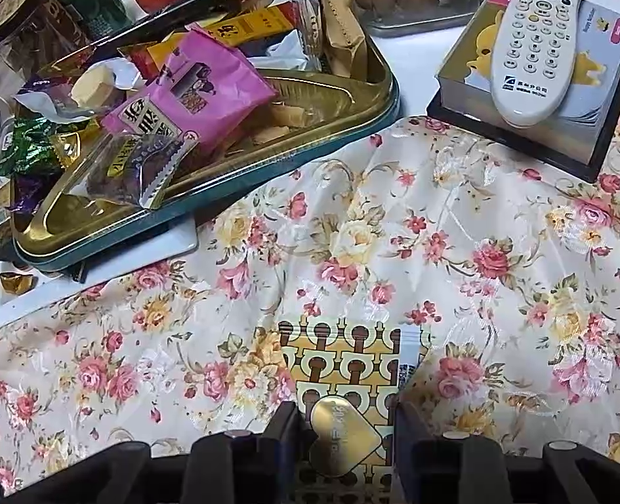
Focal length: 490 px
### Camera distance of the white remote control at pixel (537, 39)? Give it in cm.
25.7 cm

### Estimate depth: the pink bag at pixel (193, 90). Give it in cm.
30.4 cm

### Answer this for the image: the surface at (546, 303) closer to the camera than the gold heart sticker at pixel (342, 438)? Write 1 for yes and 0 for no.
0

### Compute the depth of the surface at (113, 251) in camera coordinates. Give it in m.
0.341 m

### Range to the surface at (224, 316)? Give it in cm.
31.3 cm

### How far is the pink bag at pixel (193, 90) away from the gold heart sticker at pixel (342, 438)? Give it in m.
0.251 m

